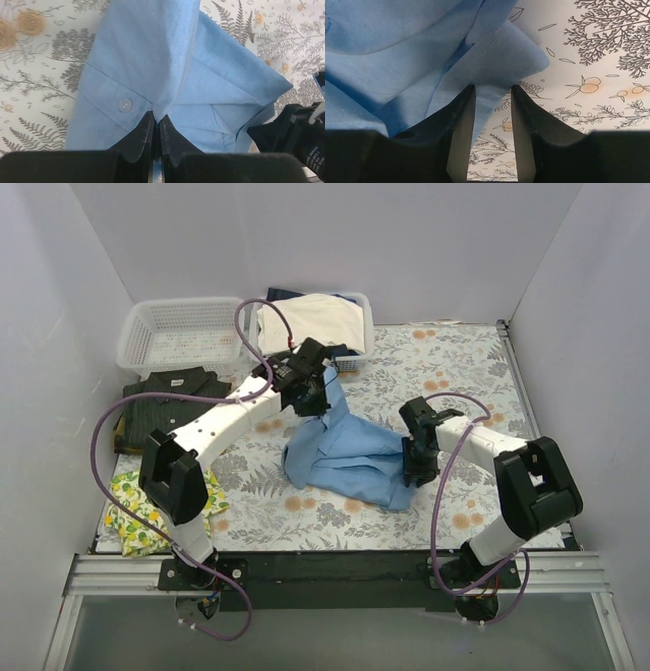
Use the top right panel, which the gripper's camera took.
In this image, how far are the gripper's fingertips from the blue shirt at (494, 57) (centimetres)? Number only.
3.0
